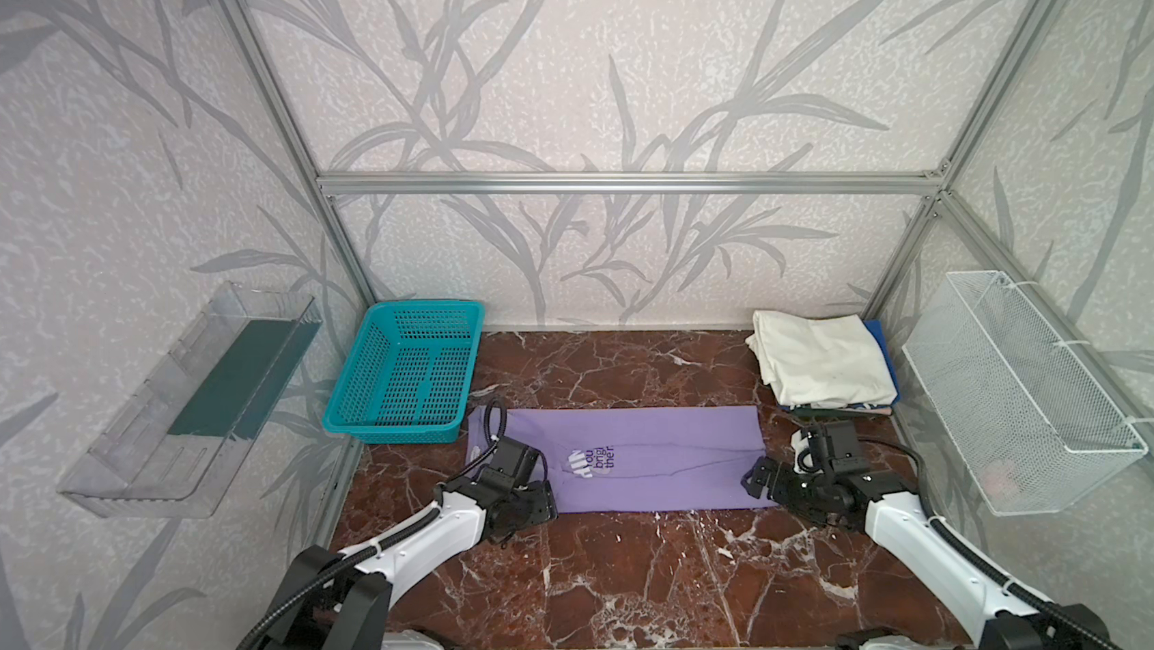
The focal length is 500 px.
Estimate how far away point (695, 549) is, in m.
0.894
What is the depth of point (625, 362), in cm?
118.3
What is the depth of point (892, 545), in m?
0.568
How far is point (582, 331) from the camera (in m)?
1.252
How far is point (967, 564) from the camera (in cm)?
48.5
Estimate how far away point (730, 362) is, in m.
1.187
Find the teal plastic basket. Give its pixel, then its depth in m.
(409, 377), 1.143 m
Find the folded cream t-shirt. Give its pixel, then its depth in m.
(834, 361), 1.061 m
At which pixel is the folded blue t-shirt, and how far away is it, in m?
(876, 327), 1.203 m
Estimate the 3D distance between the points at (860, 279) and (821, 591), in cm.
72.0
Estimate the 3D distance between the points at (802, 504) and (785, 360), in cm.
38.1
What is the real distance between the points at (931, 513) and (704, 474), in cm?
46.1
